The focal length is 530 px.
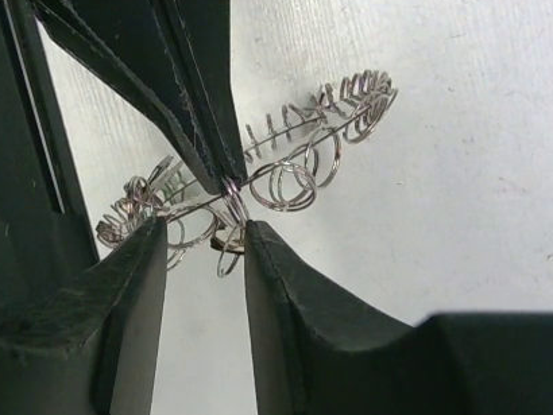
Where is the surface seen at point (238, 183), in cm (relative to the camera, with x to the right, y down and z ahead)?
(-1.2, -0.7, 16.5)

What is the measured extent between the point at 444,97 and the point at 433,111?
11mm

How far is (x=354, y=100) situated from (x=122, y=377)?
316 mm

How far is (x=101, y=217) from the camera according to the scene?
1.230 feet

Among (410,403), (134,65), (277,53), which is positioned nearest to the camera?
(410,403)

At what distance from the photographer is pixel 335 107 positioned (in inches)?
14.45

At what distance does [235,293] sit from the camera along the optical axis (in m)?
0.391

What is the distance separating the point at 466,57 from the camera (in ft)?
1.200

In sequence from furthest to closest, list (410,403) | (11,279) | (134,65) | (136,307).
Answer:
(11,279) > (134,65) > (136,307) > (410,403)

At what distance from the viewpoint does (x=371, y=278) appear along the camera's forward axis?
39.3cm

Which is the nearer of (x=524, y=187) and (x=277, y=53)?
(x=277, y=53)

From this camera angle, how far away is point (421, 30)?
361mm

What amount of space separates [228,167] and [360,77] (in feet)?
0.750

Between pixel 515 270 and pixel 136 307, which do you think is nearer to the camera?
pixel 136 307

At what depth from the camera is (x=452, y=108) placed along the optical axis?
37.2 cm

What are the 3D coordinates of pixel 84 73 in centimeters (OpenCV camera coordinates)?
(-13.6, -9.5, 35.8)

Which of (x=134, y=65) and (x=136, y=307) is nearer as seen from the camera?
(x=136, y=307)

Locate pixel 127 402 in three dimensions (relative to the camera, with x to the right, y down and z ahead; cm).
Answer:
(-2.3, 3.0, 8.2)

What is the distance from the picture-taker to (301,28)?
35.8 cm

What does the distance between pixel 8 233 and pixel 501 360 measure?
403 millimetres

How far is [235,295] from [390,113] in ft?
0.555

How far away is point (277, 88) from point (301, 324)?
11.92 inches

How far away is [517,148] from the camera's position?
37.9 centimetres
